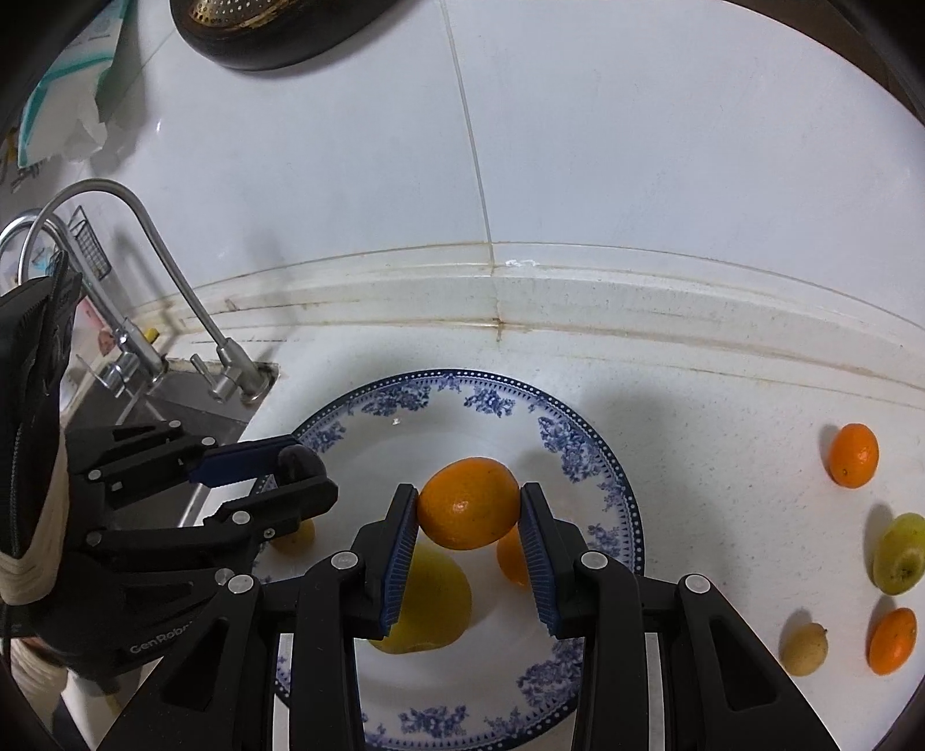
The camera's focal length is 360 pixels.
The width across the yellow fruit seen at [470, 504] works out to 33 mm.
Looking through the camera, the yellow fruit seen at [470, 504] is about 105 mm away.
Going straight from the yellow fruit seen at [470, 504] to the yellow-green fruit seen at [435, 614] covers 47 mm.
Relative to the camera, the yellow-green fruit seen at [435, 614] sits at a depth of 111 mm.
